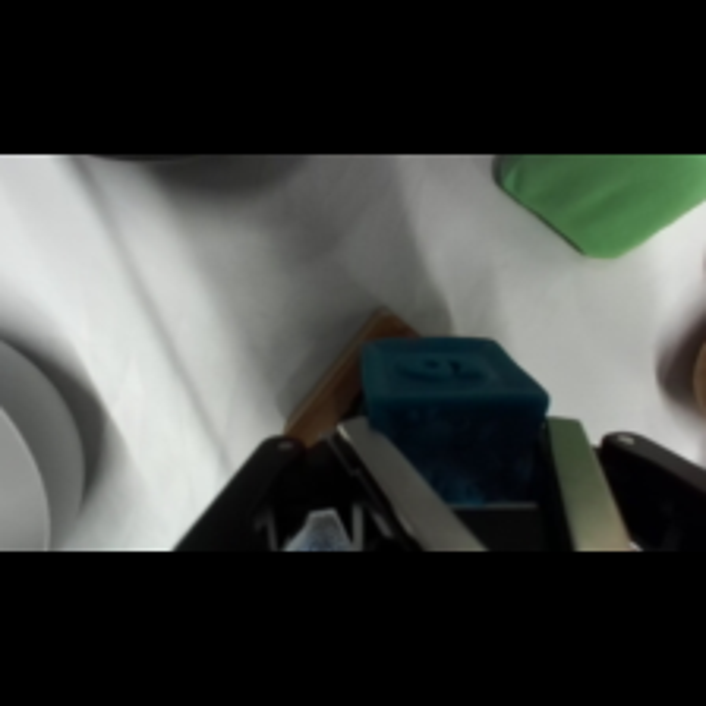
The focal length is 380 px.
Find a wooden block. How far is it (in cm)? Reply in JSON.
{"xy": [341, 386], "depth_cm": 18.4}
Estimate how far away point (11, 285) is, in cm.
20.0
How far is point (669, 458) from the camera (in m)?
0.10
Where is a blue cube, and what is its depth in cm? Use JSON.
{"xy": [464, 414], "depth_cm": 10.9}
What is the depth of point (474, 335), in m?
0.21
